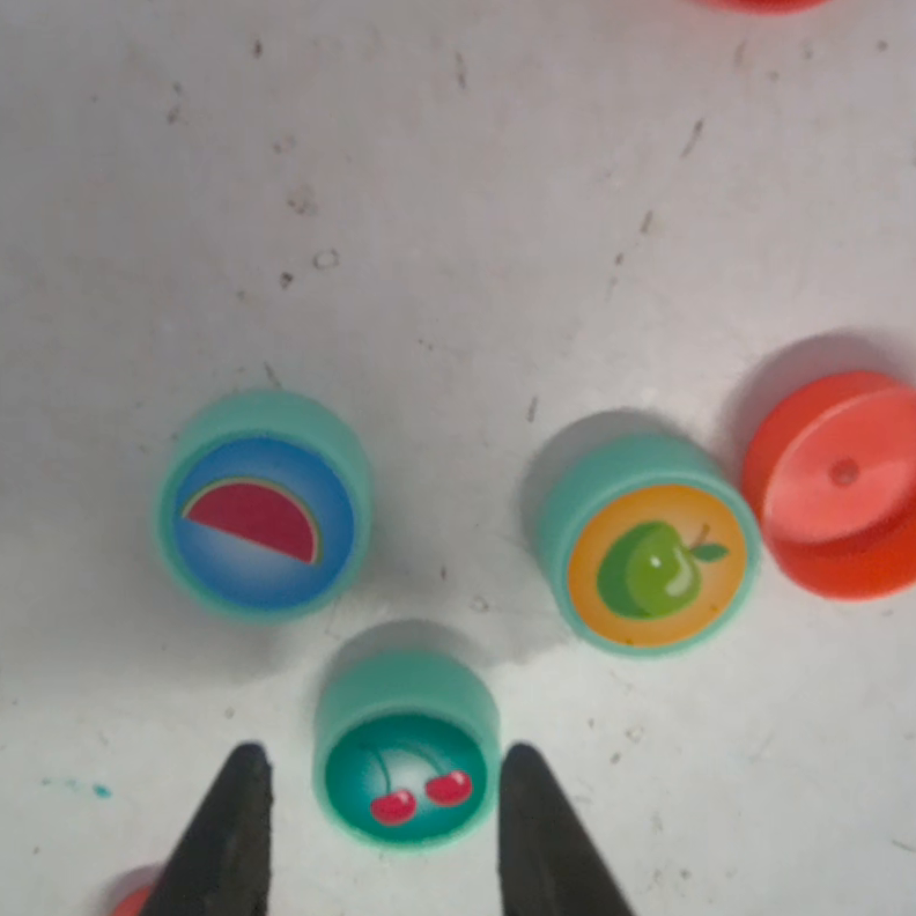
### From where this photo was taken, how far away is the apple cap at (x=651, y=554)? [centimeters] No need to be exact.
10

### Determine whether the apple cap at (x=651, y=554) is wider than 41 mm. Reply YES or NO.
NO

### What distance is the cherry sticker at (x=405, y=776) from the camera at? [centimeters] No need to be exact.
11

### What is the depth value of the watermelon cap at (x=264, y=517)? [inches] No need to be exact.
4

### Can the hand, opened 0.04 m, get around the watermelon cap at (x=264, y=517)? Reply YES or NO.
YES

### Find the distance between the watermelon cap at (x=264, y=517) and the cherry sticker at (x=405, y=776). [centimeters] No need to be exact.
4

